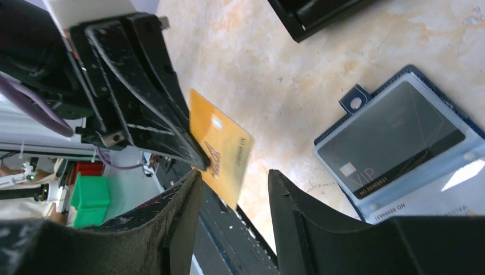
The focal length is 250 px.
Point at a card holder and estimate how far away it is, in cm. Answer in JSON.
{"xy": [403, 141], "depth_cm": 17.8}
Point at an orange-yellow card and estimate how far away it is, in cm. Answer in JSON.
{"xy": [225, 140], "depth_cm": 15.2}
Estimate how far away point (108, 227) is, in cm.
6.5
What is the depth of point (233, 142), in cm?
14.6
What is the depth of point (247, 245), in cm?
30.7
